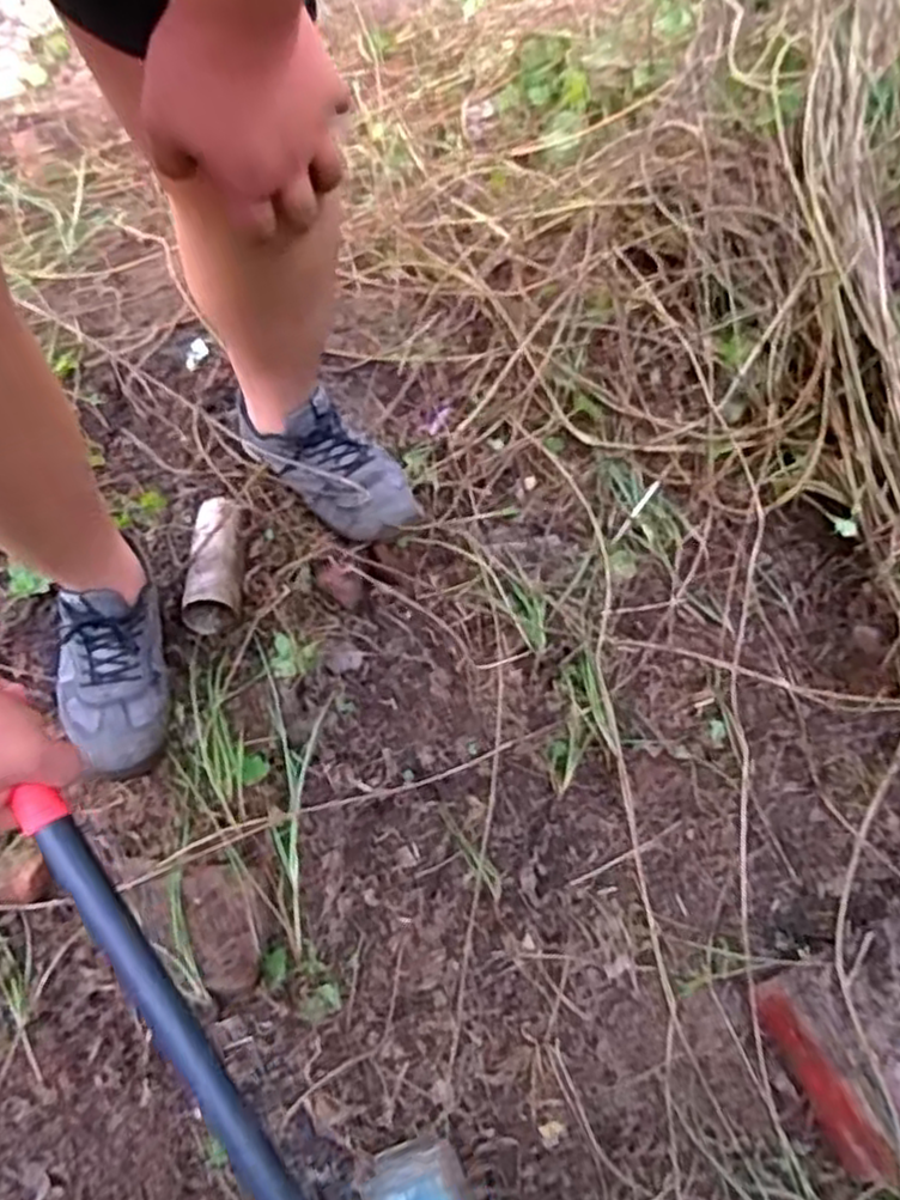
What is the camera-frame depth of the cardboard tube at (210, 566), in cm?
89.7
